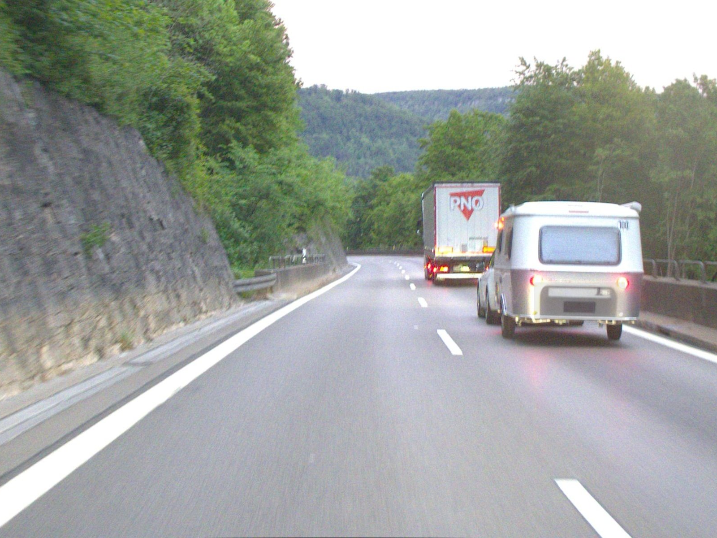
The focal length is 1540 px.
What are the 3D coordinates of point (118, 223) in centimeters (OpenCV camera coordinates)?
(-374, -70, 2386)

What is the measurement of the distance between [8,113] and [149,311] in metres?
5.64

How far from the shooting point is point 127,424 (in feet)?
41.7

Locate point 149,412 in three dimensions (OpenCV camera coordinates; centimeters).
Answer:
(-186, 127, 1358)

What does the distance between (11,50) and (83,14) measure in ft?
9.11

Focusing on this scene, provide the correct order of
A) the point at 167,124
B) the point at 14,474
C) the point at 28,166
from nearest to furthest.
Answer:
the point at 14,474, the point at 28,166, the point at 167,124

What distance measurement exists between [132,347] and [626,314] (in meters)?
7.25

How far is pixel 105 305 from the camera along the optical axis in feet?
66.8

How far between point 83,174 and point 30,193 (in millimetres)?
3930

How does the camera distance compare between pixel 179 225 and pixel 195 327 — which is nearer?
pixel 195 327

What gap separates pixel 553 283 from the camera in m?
22.6

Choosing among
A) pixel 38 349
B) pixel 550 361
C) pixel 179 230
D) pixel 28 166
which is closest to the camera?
pixel 38 349

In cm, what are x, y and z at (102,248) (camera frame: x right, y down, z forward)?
(-358, -29, 2140)

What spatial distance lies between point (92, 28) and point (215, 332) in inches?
230

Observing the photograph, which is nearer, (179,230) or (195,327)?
(195,327)

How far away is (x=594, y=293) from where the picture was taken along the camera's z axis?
2270 centimetres

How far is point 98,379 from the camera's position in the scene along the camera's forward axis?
16970mm

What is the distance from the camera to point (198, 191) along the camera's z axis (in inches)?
1414

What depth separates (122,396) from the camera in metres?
15.1

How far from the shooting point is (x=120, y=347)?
2050cm

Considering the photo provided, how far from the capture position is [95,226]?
21.7 metres

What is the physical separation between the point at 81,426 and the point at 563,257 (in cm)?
1162

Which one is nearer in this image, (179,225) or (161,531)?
(161,531)
